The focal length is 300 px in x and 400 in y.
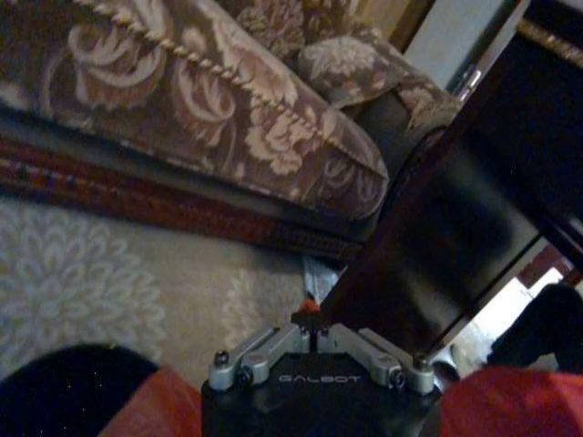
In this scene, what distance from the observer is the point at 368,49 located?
125.3 centimetres

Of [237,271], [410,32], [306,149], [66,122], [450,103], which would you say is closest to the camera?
[66,122]

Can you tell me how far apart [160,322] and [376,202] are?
760 mm

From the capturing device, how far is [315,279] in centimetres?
121.7

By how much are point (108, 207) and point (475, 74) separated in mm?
2359

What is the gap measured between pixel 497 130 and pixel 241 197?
635 millimetres

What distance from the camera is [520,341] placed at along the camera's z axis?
1.438 meters

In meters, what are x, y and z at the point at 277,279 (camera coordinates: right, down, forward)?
(-0.065, 0.158, 1.062)

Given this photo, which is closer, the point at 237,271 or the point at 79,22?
the point at 79,22

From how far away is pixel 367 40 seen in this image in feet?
4.720

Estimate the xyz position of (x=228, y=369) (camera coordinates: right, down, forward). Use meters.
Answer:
(-0.029, 0.048, 0.127)

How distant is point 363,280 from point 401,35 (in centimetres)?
292.7

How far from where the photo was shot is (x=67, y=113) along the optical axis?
485 millimetres

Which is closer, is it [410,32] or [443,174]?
[443,174]

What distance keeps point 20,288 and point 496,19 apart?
2644 millimetres

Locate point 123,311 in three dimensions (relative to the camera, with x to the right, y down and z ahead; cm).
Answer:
(-38.7, 15.3, 66.5)

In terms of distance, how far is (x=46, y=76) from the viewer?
1.478 ft

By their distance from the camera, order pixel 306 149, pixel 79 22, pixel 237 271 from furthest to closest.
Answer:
pixel 237 271 > pixel 306 149 > pixel 79 22

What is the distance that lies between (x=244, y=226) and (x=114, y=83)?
0.501 m

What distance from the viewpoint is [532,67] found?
461 millimetres

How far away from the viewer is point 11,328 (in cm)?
52.2

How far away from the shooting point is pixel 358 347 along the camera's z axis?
14.5cm
